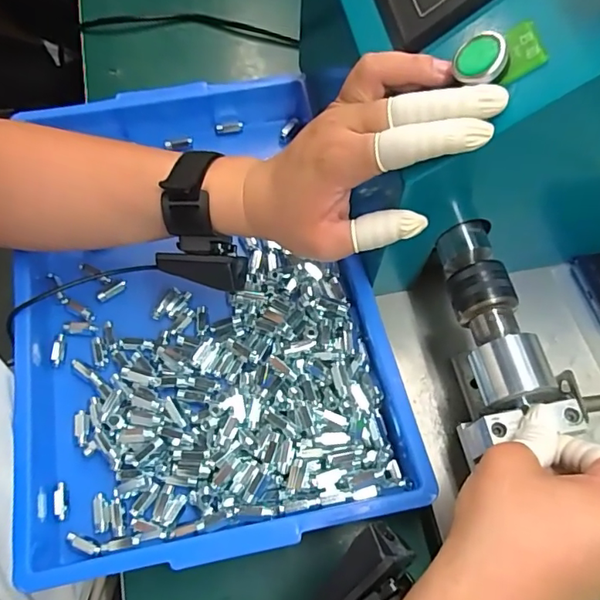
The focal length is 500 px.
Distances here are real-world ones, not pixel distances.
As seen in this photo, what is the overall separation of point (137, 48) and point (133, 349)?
1.273ft

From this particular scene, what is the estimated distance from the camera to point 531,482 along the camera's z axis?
0.787 ft

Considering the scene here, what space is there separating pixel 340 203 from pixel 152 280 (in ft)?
0.67

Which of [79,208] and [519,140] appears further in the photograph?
[519,140]

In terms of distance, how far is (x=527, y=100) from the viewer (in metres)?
0.29

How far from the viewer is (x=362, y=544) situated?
0.911 feet

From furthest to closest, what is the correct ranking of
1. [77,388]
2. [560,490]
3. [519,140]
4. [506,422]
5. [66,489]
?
[519,140] > [77,388] > [66,489] > [506,422] > [560,490]

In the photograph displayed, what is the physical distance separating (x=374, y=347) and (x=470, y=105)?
192 millimetres

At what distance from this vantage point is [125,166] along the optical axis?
1.216ft

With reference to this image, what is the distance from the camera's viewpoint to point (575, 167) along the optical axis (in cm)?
48.0

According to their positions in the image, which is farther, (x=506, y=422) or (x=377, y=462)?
(x=377, y=462)

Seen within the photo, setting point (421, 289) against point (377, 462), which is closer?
point (377, 462)

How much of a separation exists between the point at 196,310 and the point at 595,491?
1.042ft

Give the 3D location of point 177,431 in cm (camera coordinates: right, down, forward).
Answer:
(-9.5, 10.4, 37.8)

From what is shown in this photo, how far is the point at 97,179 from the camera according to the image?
368 millimetres

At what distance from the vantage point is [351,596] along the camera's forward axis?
263mm

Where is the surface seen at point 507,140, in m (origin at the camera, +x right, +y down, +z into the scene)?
(0.189, -0.141, 0.486)

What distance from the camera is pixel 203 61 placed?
2.042 ft

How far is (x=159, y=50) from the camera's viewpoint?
62.0 centimetres

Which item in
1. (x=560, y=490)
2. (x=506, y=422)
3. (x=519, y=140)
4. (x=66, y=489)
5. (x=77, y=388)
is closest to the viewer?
(x=560, y=490)

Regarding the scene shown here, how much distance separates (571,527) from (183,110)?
484 millimetres

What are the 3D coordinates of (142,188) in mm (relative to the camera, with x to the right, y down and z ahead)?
(-113, -76, 367)

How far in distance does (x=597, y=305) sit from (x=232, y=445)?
318mm
